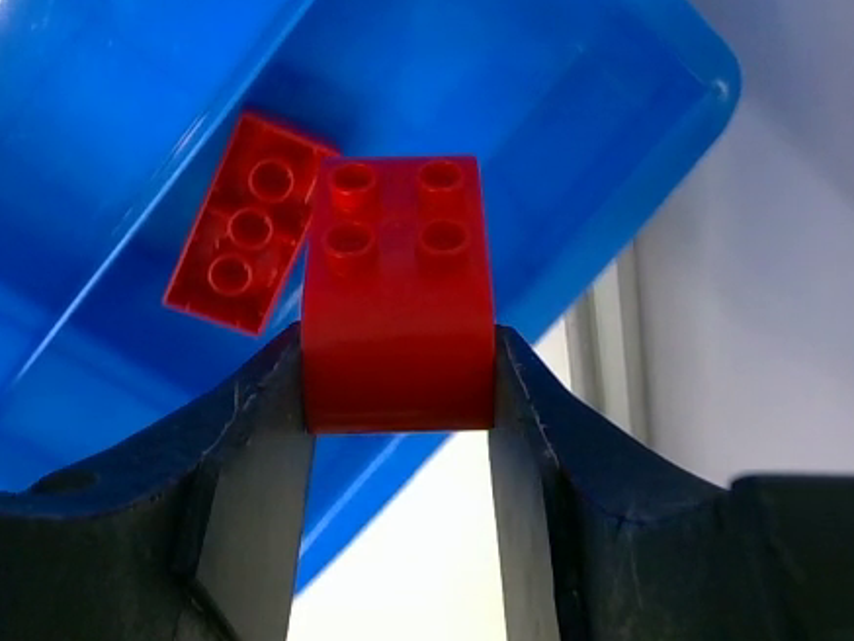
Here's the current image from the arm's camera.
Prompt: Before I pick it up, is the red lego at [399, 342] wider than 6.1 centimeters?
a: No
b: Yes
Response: a

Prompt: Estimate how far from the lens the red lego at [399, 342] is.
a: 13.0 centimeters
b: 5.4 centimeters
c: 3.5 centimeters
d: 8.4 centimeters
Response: a

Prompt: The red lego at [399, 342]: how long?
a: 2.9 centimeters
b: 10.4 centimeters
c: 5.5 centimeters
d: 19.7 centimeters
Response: c

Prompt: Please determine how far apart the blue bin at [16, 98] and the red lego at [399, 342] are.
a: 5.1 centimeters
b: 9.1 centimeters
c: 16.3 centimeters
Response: c

